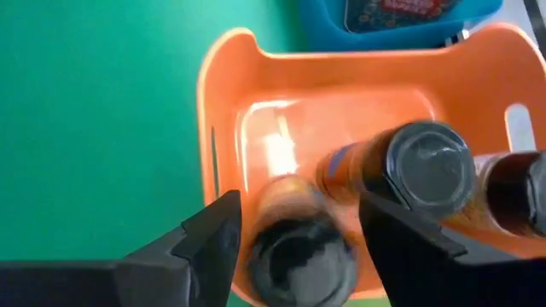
- The dark-lidded jar seen at (299, 248) and the point at (49, 159): distance, in millimetres?
- 202mm
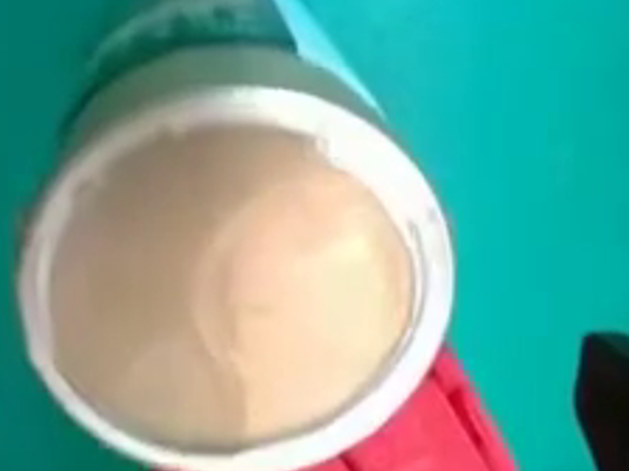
- The tan-topped cylinder seen at (231, 295) and the point at (616, 71): distance, in millimetres?
- 156mm
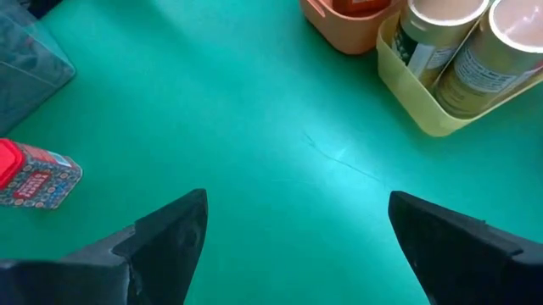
- The point at (198, 283) and the yellow-green tray seen at (417, 102): distance, in millimetres?
- 296mm
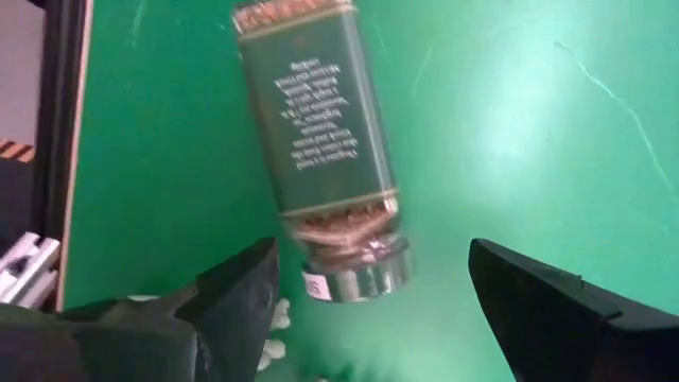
- The green-labelled jar seen at (318, 143) and the point at (183, 55): distance, in millimetres?
- 94mm
